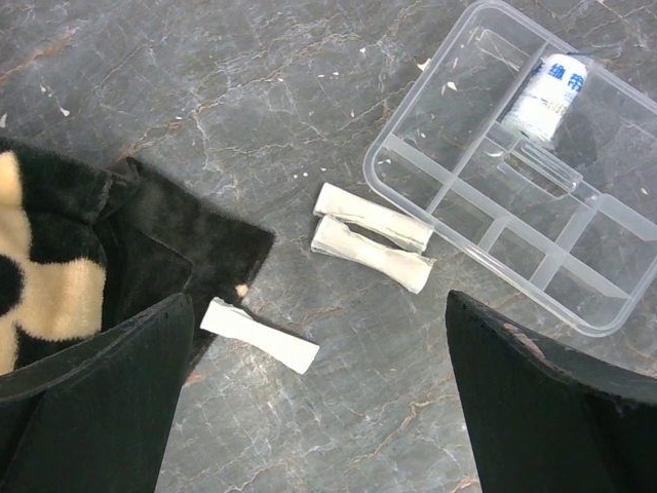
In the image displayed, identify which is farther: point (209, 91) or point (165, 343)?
point (209, 91)

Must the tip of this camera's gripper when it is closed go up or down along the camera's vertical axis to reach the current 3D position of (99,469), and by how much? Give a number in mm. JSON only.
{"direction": "down", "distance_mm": 24}

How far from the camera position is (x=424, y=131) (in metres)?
0.324

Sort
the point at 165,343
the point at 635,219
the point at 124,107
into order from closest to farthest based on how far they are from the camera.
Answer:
the point at 165,343 < the point at 635,219 < the point at 124,107

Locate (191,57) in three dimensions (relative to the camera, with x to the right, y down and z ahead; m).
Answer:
(-0.101, -0.140, 0.325)

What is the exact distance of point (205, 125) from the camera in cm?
32.4

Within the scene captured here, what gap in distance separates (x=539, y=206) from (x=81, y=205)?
0.304 meters

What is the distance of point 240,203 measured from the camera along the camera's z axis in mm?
322

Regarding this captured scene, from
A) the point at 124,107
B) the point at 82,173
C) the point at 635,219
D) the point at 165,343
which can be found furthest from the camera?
the point at 124,107

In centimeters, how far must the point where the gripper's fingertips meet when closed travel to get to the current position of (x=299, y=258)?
17.3

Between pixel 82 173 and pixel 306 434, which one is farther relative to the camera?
pixel 306 434

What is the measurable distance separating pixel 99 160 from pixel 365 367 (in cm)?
24.6

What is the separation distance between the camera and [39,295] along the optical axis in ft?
0.720

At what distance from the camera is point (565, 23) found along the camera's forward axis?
0.326m

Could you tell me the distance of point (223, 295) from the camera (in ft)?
1.031

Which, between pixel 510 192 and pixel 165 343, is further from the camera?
pixel 510 192

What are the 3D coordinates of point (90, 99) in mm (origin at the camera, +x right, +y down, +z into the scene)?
(-176, -109, 325)

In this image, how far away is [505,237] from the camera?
30.9 centimetres

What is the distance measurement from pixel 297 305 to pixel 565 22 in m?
0.286

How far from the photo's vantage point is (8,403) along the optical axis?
0.063 metres

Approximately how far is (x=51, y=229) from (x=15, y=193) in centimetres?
2.7

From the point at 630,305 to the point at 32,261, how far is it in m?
0.359

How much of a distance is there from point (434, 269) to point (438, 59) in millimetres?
150

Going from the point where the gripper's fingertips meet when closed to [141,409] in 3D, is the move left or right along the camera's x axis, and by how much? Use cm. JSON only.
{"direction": "left", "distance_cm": 4.1}

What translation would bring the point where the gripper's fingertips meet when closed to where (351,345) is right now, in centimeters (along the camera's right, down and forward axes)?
(2.0, 5.2, 17.0)

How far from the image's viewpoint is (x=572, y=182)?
0.991 ft

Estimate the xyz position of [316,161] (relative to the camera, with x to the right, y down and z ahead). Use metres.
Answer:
(-0.009, -0.061, 0.323)
